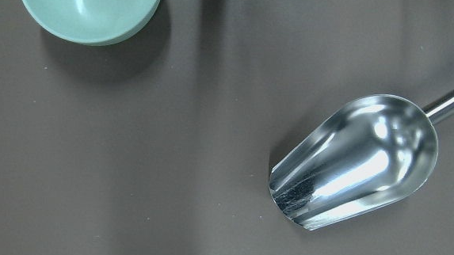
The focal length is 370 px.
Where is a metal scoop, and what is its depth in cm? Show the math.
Location: (371, 153)
Edges: (348, 104), (384, 205)
Size in pixels = sqrt((384 - 348)**2 + (205 - 104)**2) = 107 px
Real size ~ 9.8 cm
Distance from the camera = focal length * real size / size in pixels = 370 * 9.8 / 107 = 33.9 cm
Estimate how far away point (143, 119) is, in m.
0.375
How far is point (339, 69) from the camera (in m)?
0.358
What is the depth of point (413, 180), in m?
0.324
